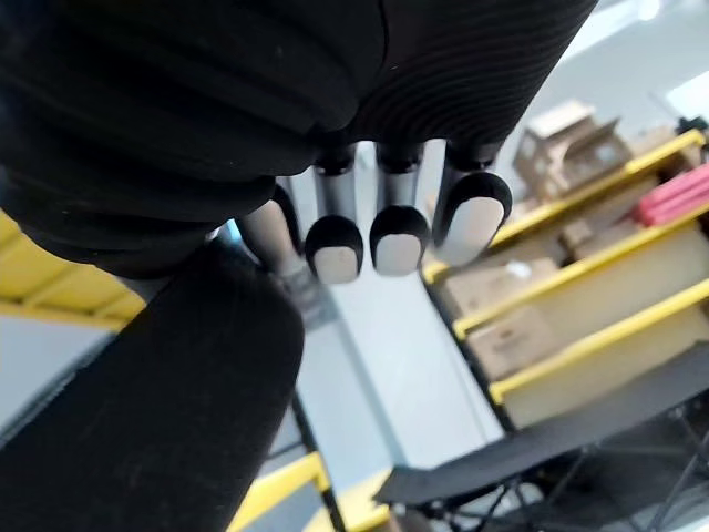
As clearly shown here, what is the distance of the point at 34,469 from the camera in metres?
0.07

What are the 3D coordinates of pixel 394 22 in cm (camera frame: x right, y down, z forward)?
(0.8, -4.1, 5.4)

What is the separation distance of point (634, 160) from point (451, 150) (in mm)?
1605

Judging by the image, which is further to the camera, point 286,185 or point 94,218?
point 286,185

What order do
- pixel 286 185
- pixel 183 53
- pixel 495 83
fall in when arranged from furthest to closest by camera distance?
1. pixel 286 185
2. pixel 495 83
3. pixel 183 53

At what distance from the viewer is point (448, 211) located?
0.10 m

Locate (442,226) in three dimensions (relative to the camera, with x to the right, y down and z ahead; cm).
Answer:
(3.1, -1.7, 10.7)

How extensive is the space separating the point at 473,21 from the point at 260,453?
4.08 inches

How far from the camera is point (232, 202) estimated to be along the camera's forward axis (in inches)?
2.51

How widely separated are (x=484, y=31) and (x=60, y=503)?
122mm

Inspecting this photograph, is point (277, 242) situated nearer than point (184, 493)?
No

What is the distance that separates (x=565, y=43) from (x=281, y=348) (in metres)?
0.10

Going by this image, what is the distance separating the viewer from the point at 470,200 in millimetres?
94

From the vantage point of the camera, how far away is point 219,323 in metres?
0.09

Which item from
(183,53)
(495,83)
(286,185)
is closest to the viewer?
(183,53)

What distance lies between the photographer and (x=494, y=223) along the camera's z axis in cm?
10.0

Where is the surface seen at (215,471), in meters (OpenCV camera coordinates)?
(-0.031, 0.045, 0.078)

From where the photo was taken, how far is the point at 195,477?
0.247ft

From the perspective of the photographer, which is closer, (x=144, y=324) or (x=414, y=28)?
(x=414, y=28)

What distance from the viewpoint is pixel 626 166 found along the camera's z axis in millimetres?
1234

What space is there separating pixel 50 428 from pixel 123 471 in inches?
0.73

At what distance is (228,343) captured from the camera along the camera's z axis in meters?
0.09

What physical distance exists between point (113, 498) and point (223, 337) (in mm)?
39
